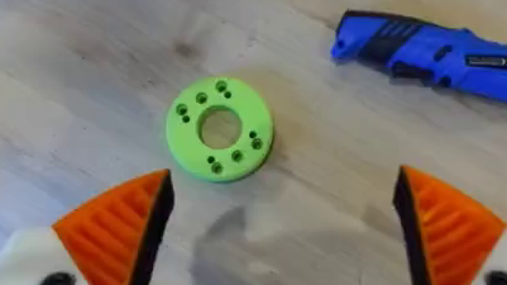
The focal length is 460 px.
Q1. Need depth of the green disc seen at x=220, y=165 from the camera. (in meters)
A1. 0.383 meters or so.

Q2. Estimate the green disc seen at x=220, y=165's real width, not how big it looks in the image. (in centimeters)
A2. Roughly 8.6 centimeters.

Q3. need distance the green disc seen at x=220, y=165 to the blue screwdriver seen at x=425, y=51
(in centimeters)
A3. That's roughly 19.3 centimeters.

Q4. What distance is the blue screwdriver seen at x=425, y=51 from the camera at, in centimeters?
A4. It's roughly 38.0 centimeters from the lens.

